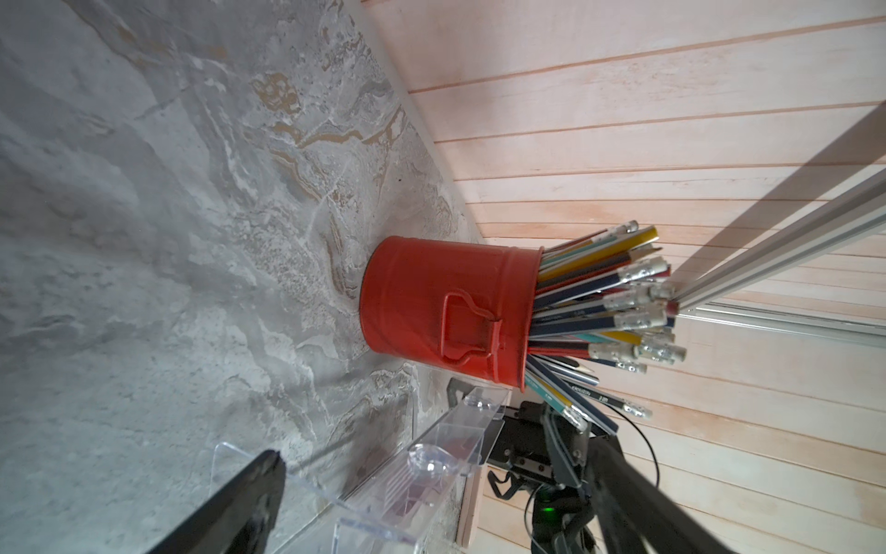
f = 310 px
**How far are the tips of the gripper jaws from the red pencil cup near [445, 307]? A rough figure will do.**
Estimated at 100 millimetres.

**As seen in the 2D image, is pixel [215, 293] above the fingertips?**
Yes.

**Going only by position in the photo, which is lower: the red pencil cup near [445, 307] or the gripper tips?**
In the photo, the gripper tips appear lower than the red pencil cup near [445, 307].

